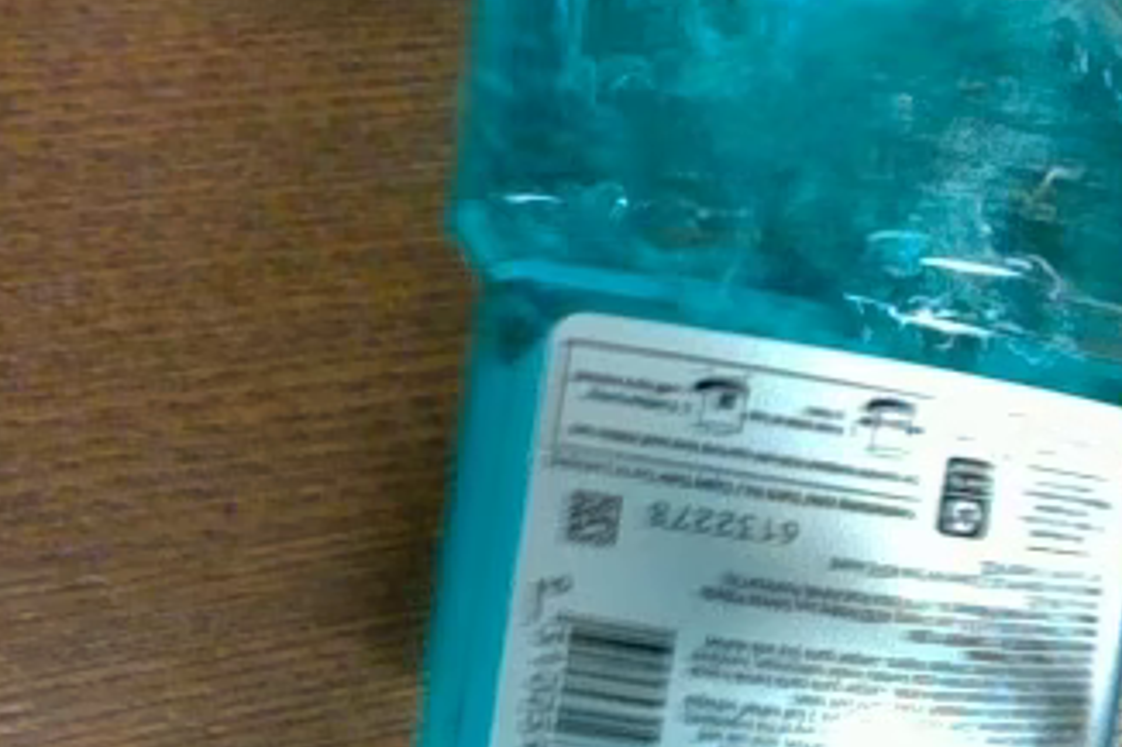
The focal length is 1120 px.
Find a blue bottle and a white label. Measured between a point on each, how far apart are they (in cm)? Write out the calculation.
Blue bottle: pixel (865, 139), depth ≈ 9.4 cm
White label: pixel (827, 552), depth ≈ 9.2 cm
Gap across the image ≈ 3.5 cm
Depth gap = 9.4 − 9.2 = 0.2 cm
Distance = √(gap across the image² + depth gap²) = √(3.5² + 0.2²) = 3.5 cm
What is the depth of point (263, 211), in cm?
12.3
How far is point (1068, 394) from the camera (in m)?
0.097
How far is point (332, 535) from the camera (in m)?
0.125
